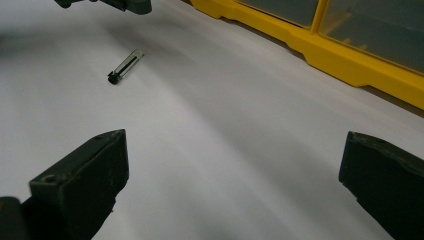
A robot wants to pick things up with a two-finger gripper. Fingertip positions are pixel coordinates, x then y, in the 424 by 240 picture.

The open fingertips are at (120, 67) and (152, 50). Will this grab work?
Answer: No

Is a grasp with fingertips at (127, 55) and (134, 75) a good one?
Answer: No

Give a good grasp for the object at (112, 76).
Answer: [[112, 66], [141, 72]]

